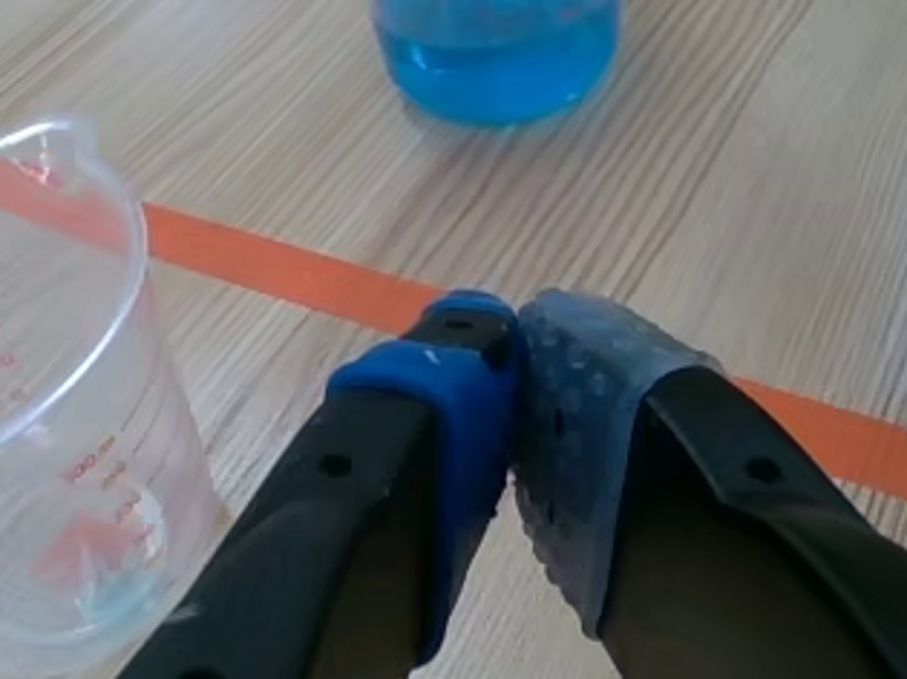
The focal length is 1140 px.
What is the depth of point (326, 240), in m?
0.336
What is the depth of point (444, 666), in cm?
23.8
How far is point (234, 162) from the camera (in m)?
0.369
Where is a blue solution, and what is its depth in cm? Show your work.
Pixel: (496, 15)
Endpoints: (380, 38), (617, 9)
Apparent size = sqrt((617 - 380)^2 + (38 - 9)^2) = 239 px
Actual size: about 7.2 cm
Distance = focal length * actual size / apparent size = 1140 * 7.2 / 239 = 34.3 cm
